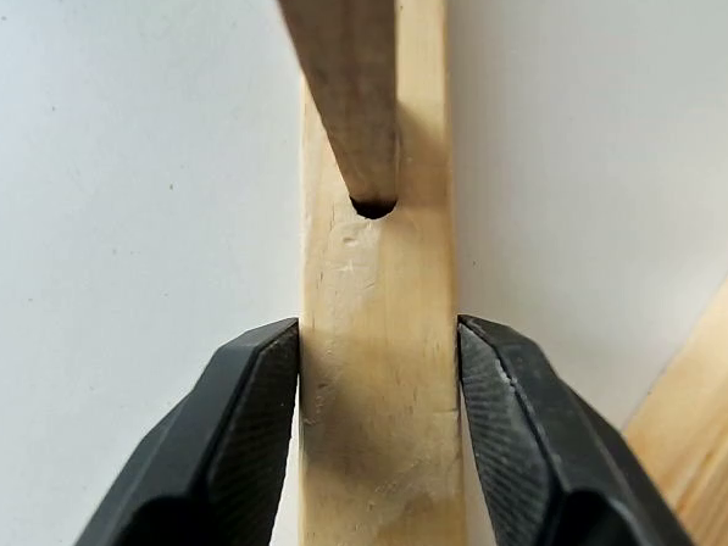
how far is it the bar near (349, 84) to the held leg near (379, 475)

77mm.

Please tell me the depth of the held leg near (379, 475) as seen from the camera.

81mm.

What depth does the camera see the bar near (349, 84) at?

52mm.

What's the camera depth reading for point (404, 159)?

93mm.

Work out how far point (177, 176) is from point (404, 159).

63mm.

How far apart are point (355, 467) and point (409, 205) in real space, point to point?

63mm.

Which has the larger depth value, point (355, 467) or point (177, 176)?

Point (177, 176).

Is point (409, 205) in excess of 50mm from the lens? (Y/N)

Y.

